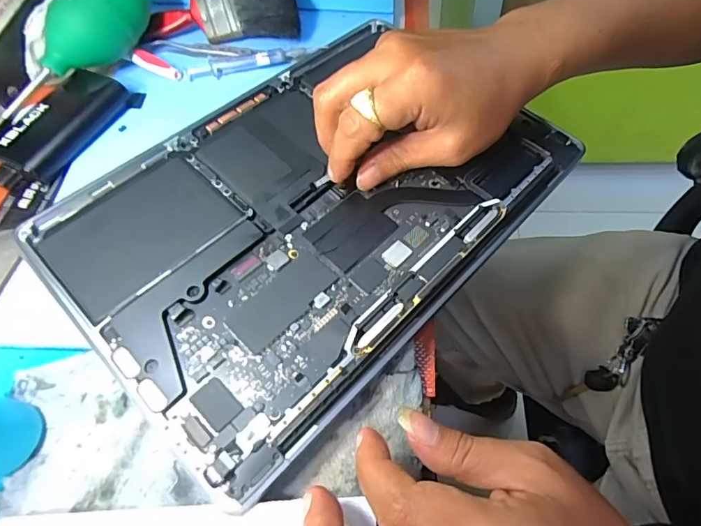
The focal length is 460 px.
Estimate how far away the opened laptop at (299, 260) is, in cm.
29.0
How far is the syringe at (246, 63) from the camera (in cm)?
35.5
